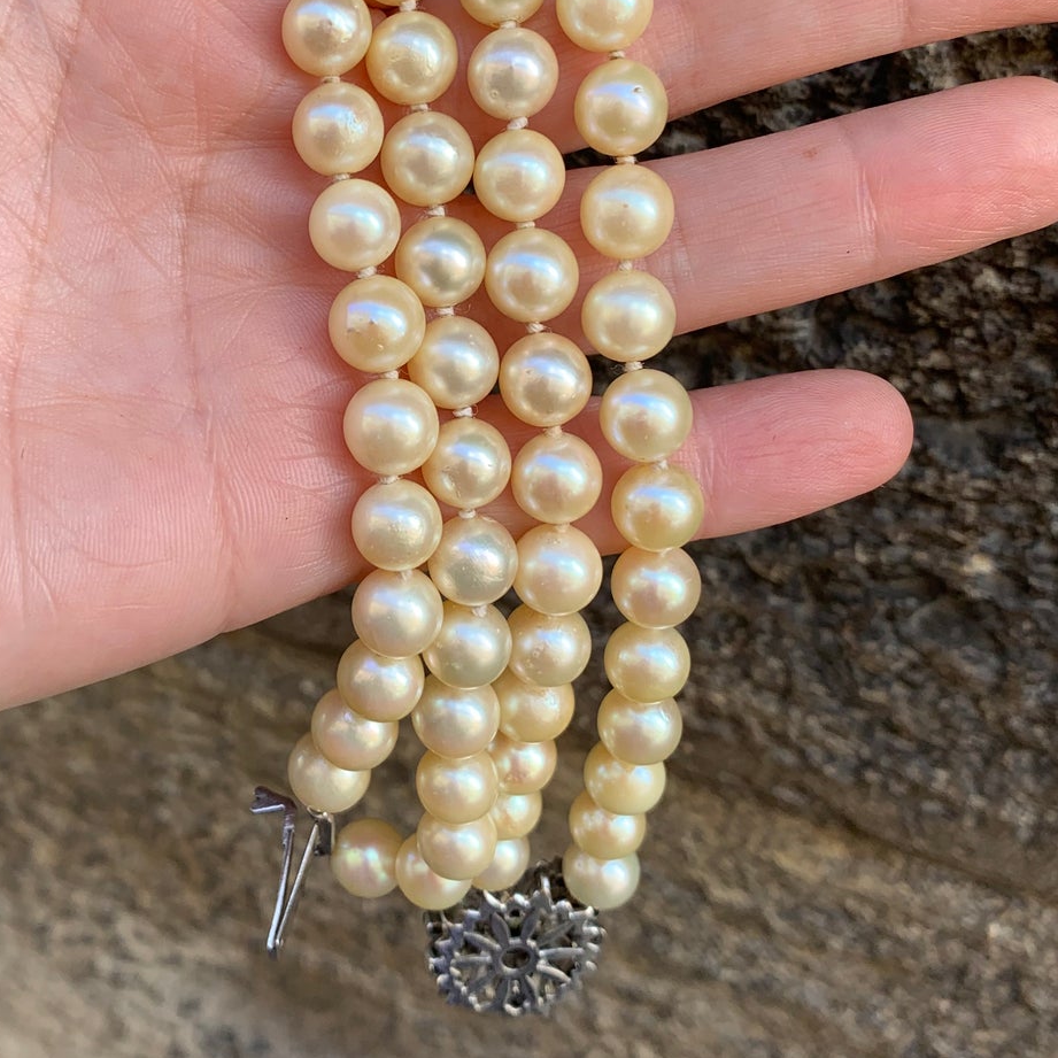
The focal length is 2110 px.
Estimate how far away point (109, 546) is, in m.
0.178
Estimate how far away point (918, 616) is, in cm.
20.4
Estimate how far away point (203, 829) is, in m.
0.252
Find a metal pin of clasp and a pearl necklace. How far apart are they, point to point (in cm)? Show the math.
Metal pin of clasp: pixel (286, 855), depth ≈ 19.1 cm
Pearl necklace: pixel (455, 356), depth ≈ 17.9 cm
Gap across the image ≈ 4.8 cm
Depth gap = 19.1 - 17.9 = 1.2 cm
Straight-line distance = sqrt(gap across the image^2 + depth gap^2) = sqrt(4.8^2 + 1.2^2) = 4.9 cm
